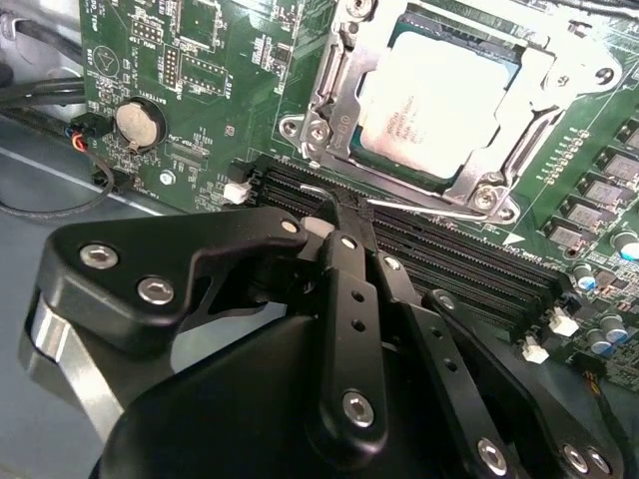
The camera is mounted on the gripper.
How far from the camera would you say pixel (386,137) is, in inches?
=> 5.8 inches
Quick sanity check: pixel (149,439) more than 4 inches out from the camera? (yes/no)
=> No
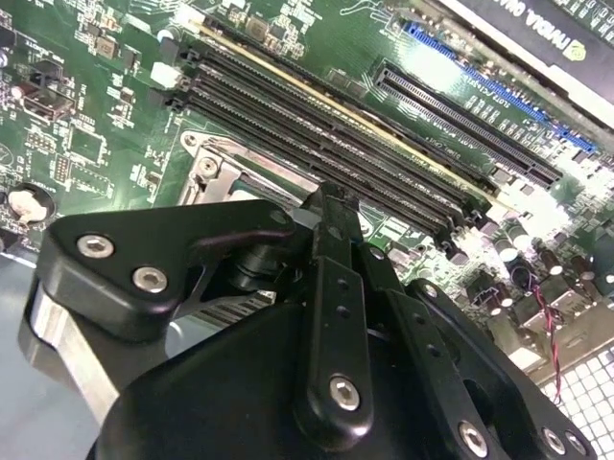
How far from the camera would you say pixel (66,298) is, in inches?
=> 2.6 inches
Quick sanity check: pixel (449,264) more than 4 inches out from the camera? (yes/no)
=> Yes
